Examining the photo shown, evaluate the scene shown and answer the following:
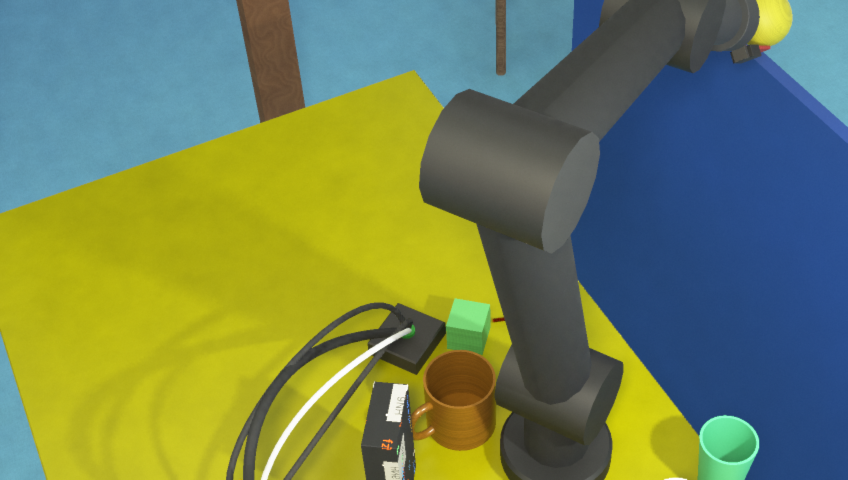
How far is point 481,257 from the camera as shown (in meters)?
1.69

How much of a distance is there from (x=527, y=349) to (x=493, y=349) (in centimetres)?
38.8

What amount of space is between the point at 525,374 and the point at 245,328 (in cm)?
49.8

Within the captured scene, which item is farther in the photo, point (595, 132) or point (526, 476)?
point (526, 476)

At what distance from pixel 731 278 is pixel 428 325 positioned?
583mm

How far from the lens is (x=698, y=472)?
1.39 metres

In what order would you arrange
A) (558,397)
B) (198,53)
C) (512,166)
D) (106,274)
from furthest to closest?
(198,53)
(106,274)
(558,397)
(512,166)

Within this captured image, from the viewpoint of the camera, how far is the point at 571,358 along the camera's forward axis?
1219 millimetres

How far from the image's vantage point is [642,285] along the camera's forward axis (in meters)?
2.22

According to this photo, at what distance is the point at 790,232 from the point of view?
170.2 centimetres

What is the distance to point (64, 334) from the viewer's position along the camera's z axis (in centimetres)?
163.4

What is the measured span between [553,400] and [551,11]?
2498 millimetres

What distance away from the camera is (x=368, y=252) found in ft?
5.61

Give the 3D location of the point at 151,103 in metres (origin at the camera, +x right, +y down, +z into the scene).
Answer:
(-0.776, -0.389, 3.427)

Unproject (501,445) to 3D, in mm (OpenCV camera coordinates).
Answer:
(93, 246, 1441)

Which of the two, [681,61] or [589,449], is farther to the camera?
[589,449]

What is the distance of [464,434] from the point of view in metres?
1.45
